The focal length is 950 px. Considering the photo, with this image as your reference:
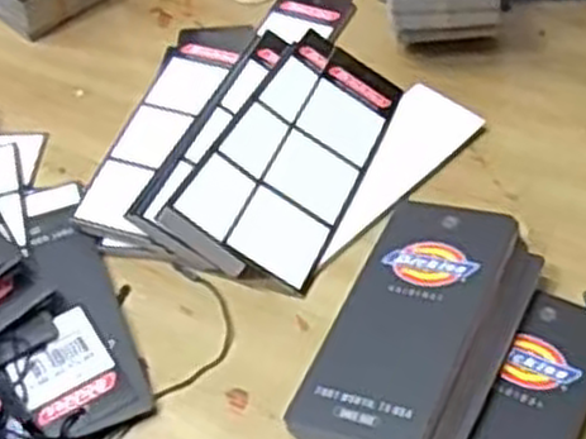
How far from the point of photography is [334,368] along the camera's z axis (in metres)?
0.334

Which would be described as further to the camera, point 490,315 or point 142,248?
point 142,248

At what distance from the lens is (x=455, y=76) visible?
1.467 ft

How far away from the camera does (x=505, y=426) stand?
323mm

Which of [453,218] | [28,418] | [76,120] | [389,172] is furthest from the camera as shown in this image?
[76,120]

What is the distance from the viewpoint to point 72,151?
435mm

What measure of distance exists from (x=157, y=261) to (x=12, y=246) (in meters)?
0.058

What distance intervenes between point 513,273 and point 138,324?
0.144 metres

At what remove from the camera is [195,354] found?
357mm

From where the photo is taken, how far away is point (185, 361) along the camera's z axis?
14.03 inches

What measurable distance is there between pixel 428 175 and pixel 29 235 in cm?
17.0

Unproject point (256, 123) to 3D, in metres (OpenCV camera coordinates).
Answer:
(-0.015, -0.040, 0.397)

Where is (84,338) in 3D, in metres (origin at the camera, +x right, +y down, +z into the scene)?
(-0.079, 0.045, 0.360)

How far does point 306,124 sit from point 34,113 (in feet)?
0.448

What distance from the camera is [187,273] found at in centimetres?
38.3

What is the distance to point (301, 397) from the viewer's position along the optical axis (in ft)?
1.080

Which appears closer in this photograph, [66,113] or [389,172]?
[389,172]

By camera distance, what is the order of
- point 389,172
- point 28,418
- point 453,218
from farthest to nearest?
point 389,172 > point 453,218 > point 28,418

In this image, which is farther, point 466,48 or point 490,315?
point 466,48

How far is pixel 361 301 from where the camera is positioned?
353 millimetres

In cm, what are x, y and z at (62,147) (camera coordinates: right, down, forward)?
(-10.6, -3.3, 43.7)

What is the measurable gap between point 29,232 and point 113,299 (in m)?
0.051

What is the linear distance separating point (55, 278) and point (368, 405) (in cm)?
13.7
